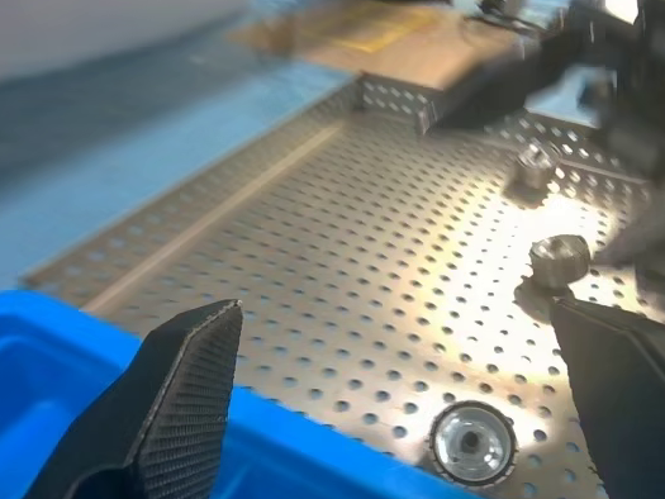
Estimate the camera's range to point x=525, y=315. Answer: about 29.2 cm
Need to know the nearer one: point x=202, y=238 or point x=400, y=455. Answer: point x=400, y=455
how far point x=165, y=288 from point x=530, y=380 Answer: about 21.3 cm
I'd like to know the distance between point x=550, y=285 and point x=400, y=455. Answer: about 16.3 cm
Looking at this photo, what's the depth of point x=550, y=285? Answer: about 31.3 cm
